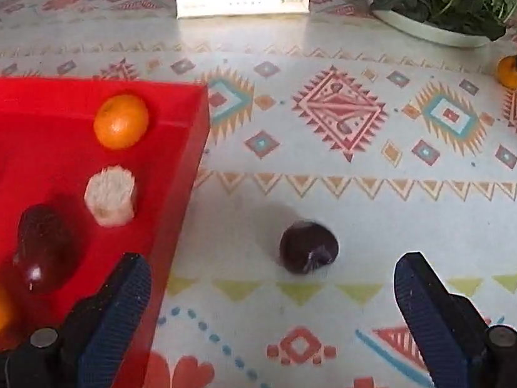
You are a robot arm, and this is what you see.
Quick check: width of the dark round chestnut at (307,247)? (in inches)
1.1 in
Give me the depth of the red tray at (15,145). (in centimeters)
23.6 cm
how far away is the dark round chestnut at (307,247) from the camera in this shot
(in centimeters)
17.7 cm
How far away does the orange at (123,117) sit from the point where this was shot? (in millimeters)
222 mm
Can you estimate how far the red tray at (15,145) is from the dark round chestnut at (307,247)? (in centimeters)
21.8 cm
